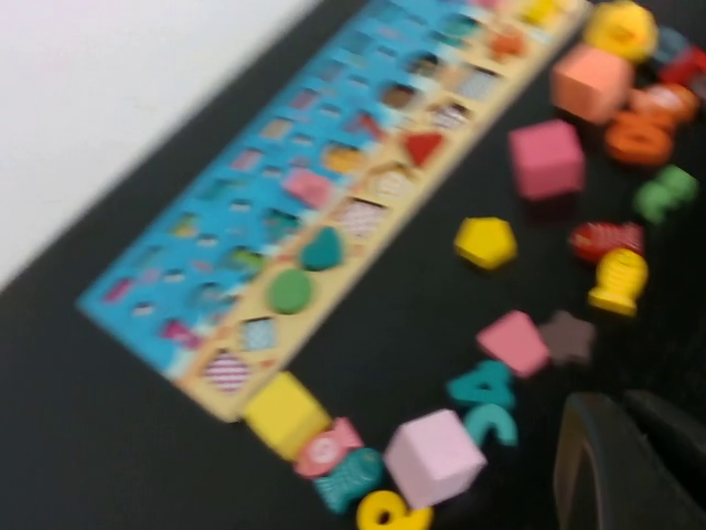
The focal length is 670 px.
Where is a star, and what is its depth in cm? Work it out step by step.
Location: (570, 337)
Edges: (567, 311), (567, 362)
Span in the image = 362 - 311 = 51 px
Actual span ≈ 3.4 cm
Distance from the camera = focal length · actual span / span in the image = 670 · 3.4 / 51 = 44.7 cm
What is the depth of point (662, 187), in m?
0.461
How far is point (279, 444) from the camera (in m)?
0.412
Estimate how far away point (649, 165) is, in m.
0.484
